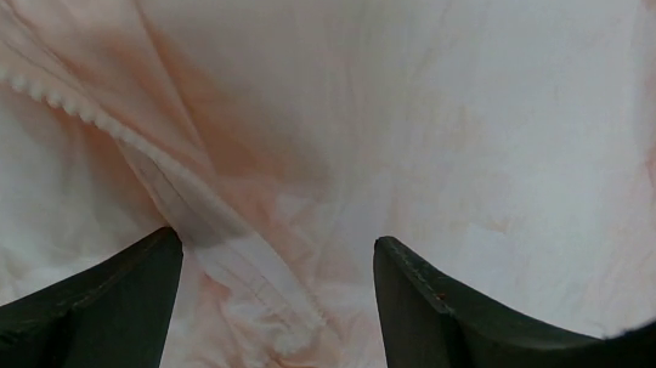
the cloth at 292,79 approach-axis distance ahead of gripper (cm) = 5.3
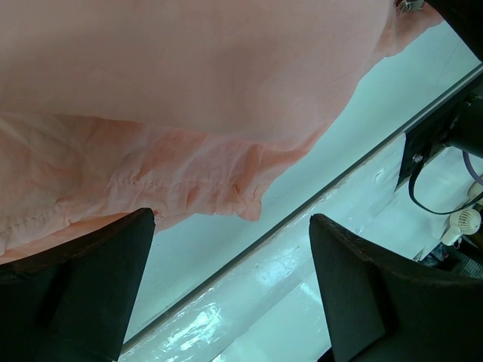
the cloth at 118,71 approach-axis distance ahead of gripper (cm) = 2.3
